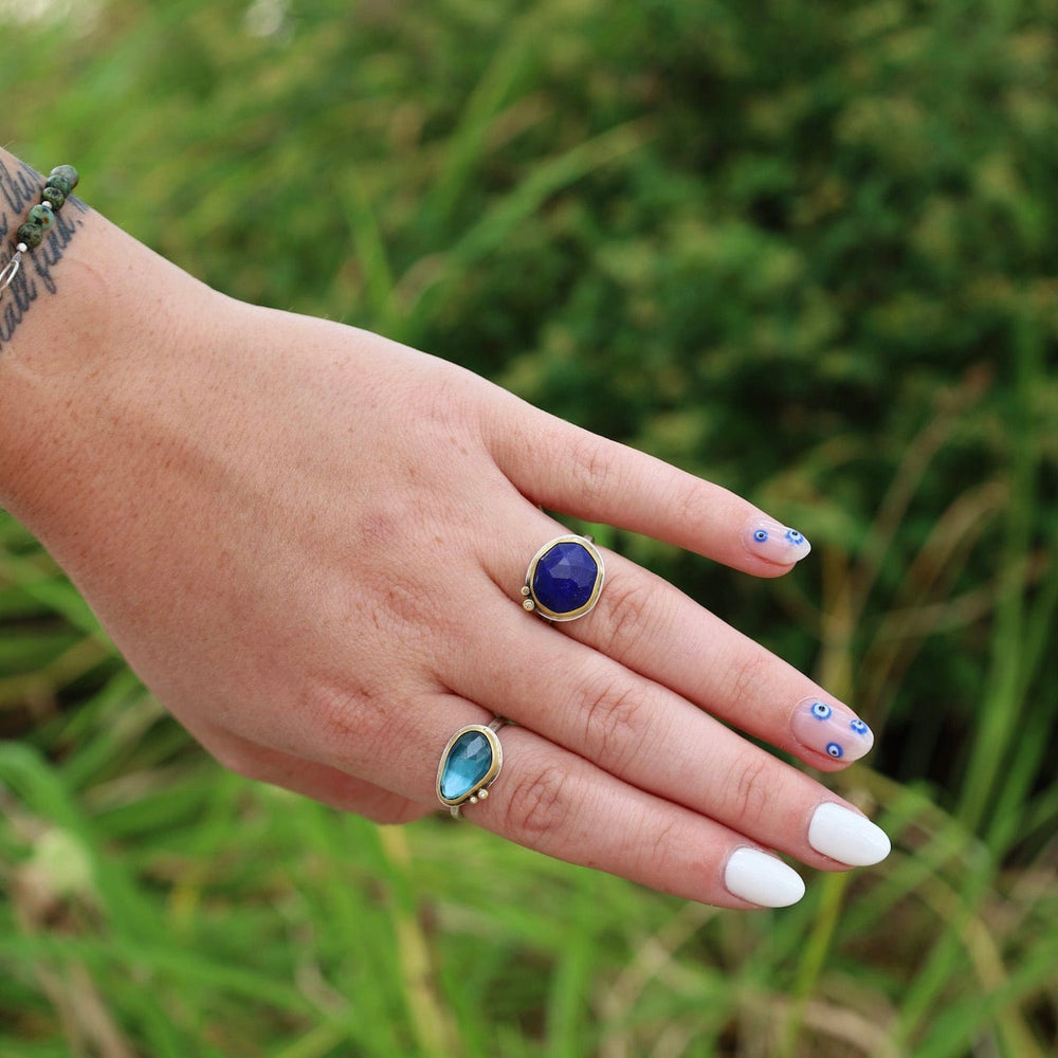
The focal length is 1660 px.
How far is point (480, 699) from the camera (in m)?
0.293
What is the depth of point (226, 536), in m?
0.292
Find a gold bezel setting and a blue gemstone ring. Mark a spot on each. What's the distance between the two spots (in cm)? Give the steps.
Gold bezel setting: at (531, 573), depth ≈ 28.7 cm
Blue gemstone ring: at (470, 765), depth ≈ 29.0 cm
Gap in the image plane ≈ 3.5 cm
Depth gap = 29.0 - 28.7 = 0.3 cm
Straight-line distance = √(gap in the image plane² + depth gap²) = √(3.5² + 0.3²) = 3.5 cm
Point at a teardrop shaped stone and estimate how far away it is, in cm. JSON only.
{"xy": [466, 765], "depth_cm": 29.0}
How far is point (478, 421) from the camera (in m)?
0.296
